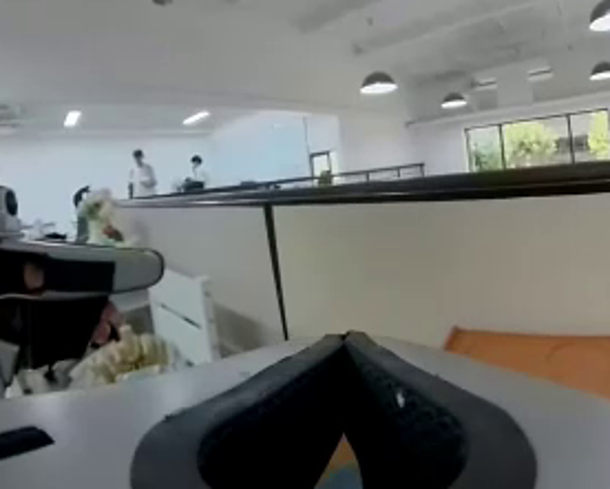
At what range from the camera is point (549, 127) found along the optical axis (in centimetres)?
419.7

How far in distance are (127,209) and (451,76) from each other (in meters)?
5.571

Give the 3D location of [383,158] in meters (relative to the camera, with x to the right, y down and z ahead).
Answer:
(1.347, -1.463, 5.460)

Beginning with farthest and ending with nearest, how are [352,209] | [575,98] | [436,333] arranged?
[575,98] > [352,209] > [436,333]

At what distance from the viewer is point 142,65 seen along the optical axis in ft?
11.731

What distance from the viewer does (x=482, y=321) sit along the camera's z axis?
0.458 m

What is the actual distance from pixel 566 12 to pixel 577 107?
59.23 inches

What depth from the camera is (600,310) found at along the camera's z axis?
0.332m

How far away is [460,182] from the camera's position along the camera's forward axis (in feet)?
1.539

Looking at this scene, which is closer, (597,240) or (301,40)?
(597,240)

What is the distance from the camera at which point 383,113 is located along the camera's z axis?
532.9cm

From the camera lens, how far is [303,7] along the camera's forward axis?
3.746 metres

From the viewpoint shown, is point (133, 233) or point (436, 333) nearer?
point (436, 333)

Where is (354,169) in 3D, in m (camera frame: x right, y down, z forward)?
(0.819, -1.231, 5.347)

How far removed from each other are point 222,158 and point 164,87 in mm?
1624

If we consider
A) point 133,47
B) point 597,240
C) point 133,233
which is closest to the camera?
point 597,240

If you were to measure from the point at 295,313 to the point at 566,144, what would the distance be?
5.486 meters

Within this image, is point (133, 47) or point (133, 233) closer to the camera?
point (133, 233)

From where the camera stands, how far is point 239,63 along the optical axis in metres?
4.069

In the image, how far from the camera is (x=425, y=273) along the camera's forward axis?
513 mm

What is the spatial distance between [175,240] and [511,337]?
1148 mm

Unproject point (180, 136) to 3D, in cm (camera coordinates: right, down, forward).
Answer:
(-203.4, -166.2, 502.6)

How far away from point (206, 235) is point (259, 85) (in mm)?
3923
